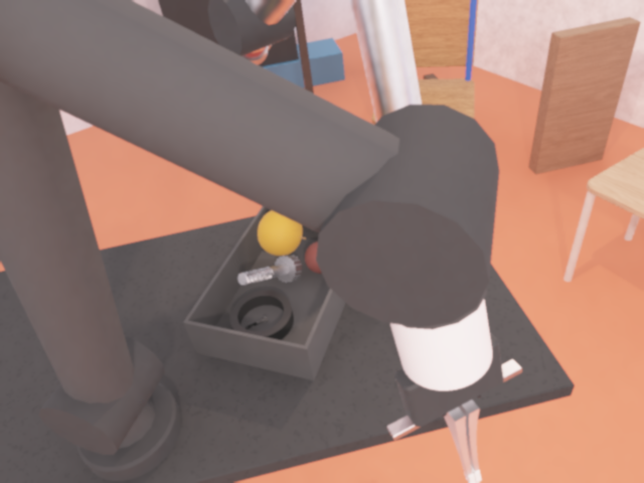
[request] is the bolt at column 282, row 270 behind the point at column 565, row 441 depth-wise
(Y/N)
[reply] N
[request] Tell me the distance between the bolt at column 282, row 270 and the point at column 442, row 294. Reply in plain English.
[reply] Straight line: 0.576 metres.
[request] Which is nearer to the camera, would you say: the point at column 384, row 377 or the point at column 442, row 294? Reply in plain English.
[reply] the point at column 442, row 294
[request] Hey, which is nearer the camera, the point at column 244, row 265 or the point at column 211, row 79? Reply in plain English.
[reply] the point at column 211, row 79
[request] Between the point at column 129, row 108 and the point at column 198, row 352, which is further from where the shot was taken? Reply in plain English.
[reply] The more distant is the point at column 198, row 352.
